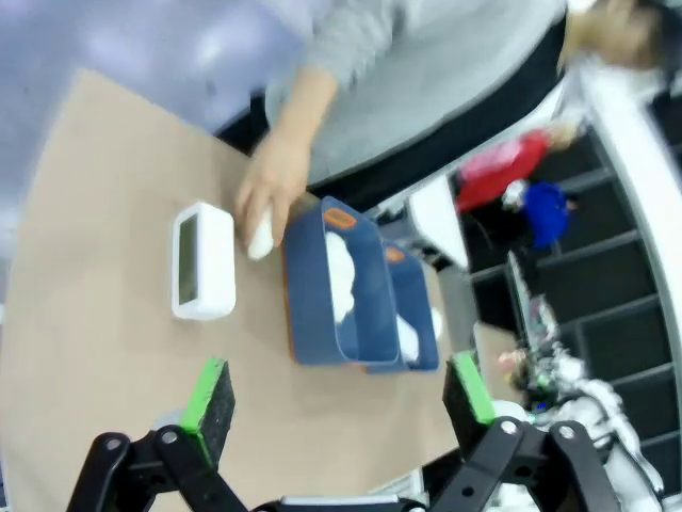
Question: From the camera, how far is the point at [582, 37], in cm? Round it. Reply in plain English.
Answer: The point at [582, 37] lies at roughly 52 cm from the camera.

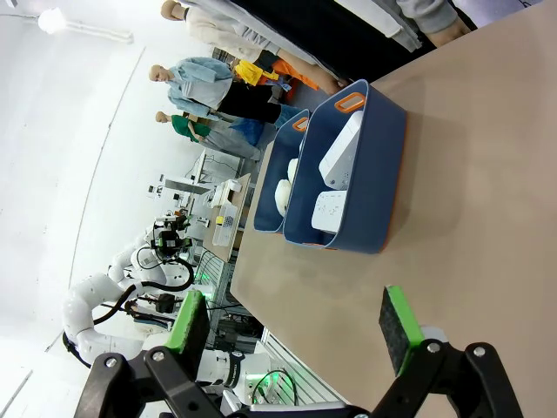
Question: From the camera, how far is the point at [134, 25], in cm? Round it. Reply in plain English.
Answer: The point at [134, 25] lies at roughly 374 cm from the camera.

